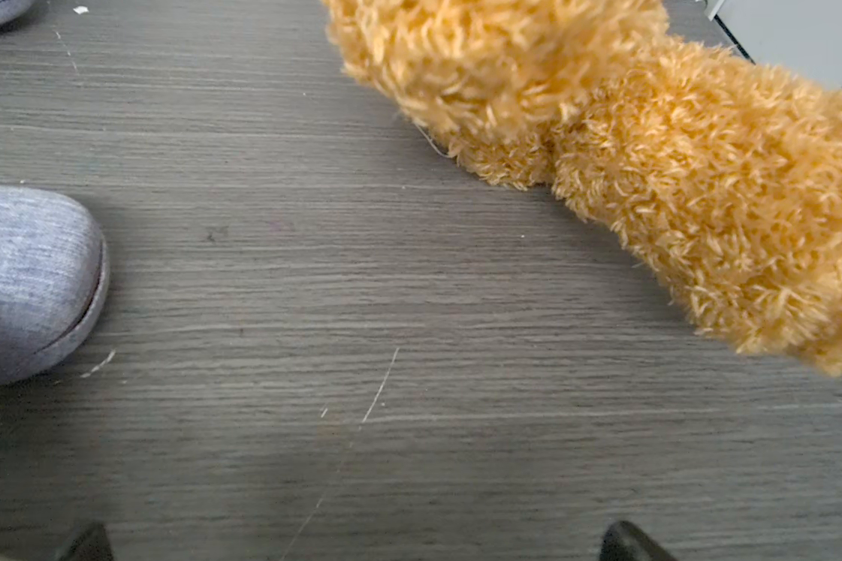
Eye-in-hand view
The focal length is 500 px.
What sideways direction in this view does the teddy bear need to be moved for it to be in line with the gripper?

Left

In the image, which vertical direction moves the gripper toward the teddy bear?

Up

